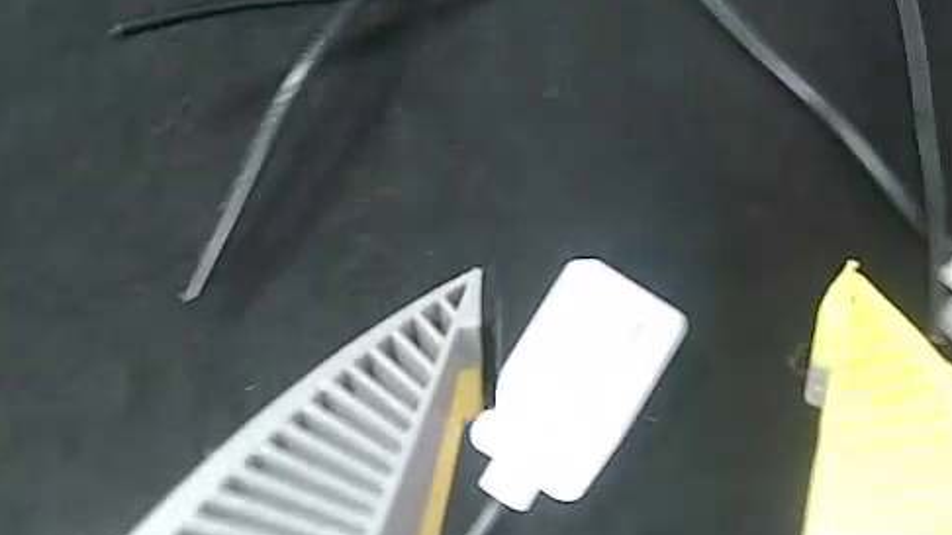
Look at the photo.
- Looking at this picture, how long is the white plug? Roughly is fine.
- 2 inches
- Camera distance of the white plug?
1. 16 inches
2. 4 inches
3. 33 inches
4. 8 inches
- 4
